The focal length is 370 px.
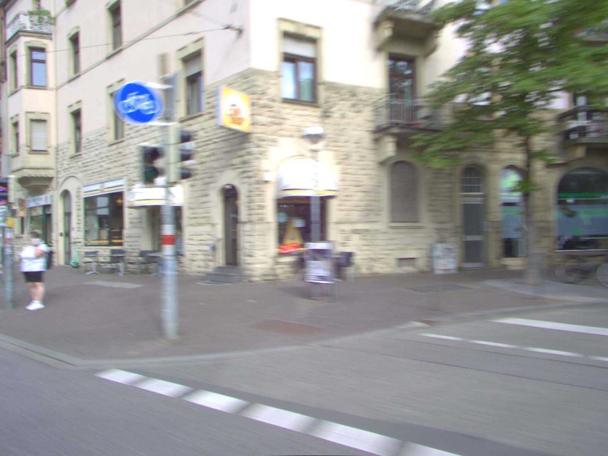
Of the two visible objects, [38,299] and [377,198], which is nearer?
[38,299]

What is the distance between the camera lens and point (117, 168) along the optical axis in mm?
15537

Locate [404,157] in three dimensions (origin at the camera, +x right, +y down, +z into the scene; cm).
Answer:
(337, -225, 1246)

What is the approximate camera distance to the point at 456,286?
383 inches

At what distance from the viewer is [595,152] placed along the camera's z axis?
13893 millimetres

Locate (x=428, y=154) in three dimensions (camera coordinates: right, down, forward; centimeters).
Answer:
(350, -197, 1044)

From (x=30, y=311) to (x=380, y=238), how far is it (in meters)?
9.31

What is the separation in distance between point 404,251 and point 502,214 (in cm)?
423

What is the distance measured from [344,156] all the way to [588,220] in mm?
9910

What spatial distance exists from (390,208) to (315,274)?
16.8 feet

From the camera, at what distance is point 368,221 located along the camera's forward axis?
12.0 meters

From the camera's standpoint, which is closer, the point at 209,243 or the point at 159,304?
the point at 159,304

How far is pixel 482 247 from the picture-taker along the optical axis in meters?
13.5

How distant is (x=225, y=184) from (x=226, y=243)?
1768mm

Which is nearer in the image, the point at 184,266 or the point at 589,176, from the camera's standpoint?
the point at 184,266

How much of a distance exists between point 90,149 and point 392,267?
14144 millimetres

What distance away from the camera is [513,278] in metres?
10.9

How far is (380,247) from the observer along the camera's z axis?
12.1m

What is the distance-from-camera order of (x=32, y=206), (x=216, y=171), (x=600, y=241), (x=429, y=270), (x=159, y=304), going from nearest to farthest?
1. (x=159, y=304)
2. (x=216, y=171)
3. (x=429, y=270)
4. (x=600, y=241)
5. (x=32, y=206)

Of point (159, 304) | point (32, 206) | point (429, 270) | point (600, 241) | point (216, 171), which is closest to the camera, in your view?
point (159, 304)

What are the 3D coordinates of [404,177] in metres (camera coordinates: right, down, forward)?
(3.44, -1.65, 12.69)

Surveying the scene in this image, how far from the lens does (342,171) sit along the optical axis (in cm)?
1175

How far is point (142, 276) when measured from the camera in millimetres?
12581
